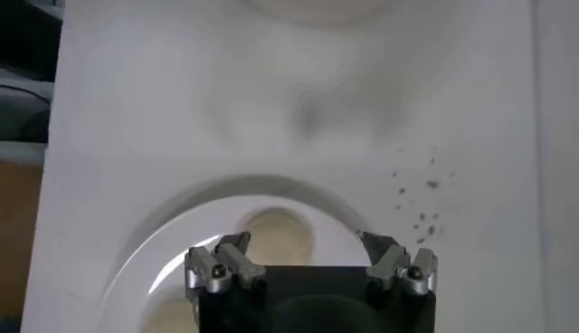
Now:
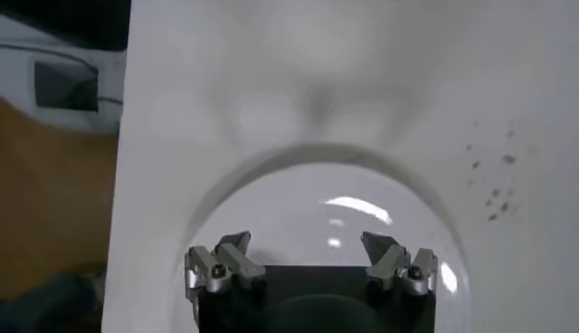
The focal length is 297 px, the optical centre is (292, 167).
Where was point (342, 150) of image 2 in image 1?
[272, 181]
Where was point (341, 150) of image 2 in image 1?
[272, 181]
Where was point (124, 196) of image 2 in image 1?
[47, 235]
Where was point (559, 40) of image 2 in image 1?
[468, 75]
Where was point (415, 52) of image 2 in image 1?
[340, 86]
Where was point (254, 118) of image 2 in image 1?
[185, 151]
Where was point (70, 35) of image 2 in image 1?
[20, 68]
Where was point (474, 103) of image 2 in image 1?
[397, 133]
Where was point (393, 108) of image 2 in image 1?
[321, 139]
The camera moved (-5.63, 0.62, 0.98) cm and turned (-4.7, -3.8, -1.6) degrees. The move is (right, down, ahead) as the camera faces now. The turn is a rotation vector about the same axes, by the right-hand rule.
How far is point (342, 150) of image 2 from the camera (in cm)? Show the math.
In image 1: (272, 181)
Lens distortion: small
Without the rotation = (272, 181) rotated by (4.7, 3.8, 1.6) degrees = (292, 156)
Shift in x = 292 - 342 = -50 px
Pixels from centre = 292 - 292 = 0 px
Depth = (focal length · move right - pixels from centre · move ahead) / shift = (297 · (-5.63) - 0 · 0.98) / (-50) = (-1672.11 - 0) / (-50) = -1672.11 / (-50) = 33.4 cm
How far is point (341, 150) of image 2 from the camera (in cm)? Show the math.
In image 1: (272, 181)
Lens distortion: small
Without the rotation = (272, 181) rotated by (4.7, 3.8, 1.6) degrees = (292, 156)
Shift in x = 292 - 341 = -49 px
Pixels from centre = 292 - 292 = 0 px
Depth = (focal length · move right - pixels from centre · move ahead) / shift = (297 · (-5.63) - 0 · 0.98) / (-49) = (-1672.11 - 0) / (-49) = -1672.11 / (-49) = 34.1 cm
